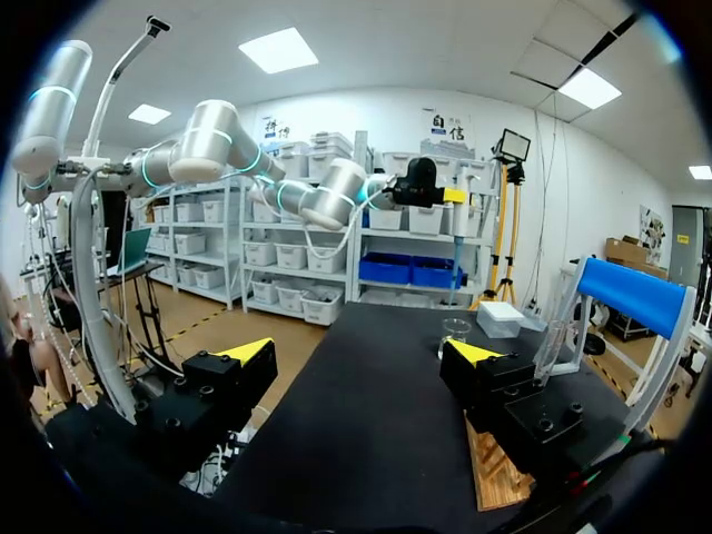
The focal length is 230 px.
I want to know how far pixel 463,98 is from the camera. Answer in feet.
Answer: Its depth is about 6.6 feet.
I want to know how far pixel 407,300 is from the camera. Answer in feet.
Answer: Its depth is about 7.3 feet.
I want to know how far pixel 426,343 is from the camera. Answer in feet.
Answer: Its depth is about 1.8 feet.
I want to know how far pixel 293,372 is from the camera. Answer in feet.
Answer: Its depth is about 4.7 feet.
I want to know how far pixel 300,304 is from the camera. Answer in feet.
Answer: Its depth is about 6.9 feet.
I want to know how far pixel 522,188 is from the camera. Answer in feet.
Answer: Its depth is about 6.7 feet.
